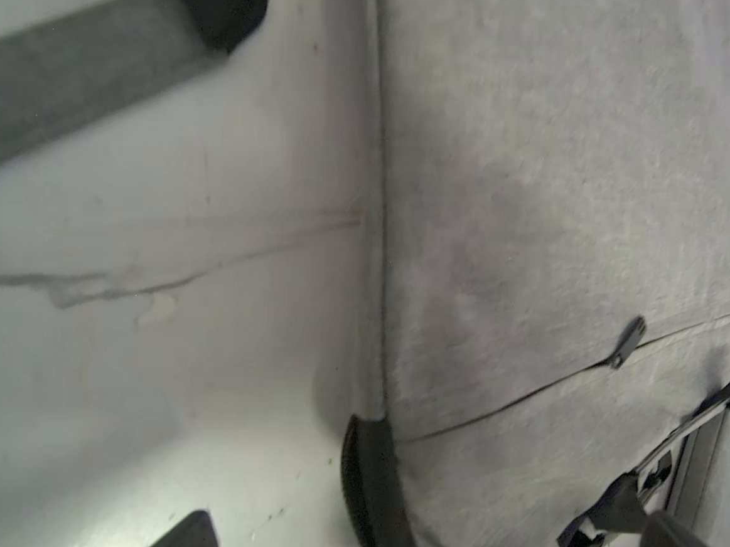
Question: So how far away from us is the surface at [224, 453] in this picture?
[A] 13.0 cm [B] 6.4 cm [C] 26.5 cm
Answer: A

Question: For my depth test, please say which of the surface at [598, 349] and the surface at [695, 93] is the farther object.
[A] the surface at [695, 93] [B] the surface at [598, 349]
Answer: A

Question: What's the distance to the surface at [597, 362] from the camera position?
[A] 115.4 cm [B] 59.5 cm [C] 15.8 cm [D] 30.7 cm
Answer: C

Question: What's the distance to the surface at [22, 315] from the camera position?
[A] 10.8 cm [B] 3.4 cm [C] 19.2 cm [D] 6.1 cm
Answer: A

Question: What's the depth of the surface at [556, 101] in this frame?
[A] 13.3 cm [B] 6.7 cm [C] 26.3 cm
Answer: A

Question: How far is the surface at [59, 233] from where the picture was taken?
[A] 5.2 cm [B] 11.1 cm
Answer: B

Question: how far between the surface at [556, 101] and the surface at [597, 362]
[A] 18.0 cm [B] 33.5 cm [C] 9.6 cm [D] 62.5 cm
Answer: C

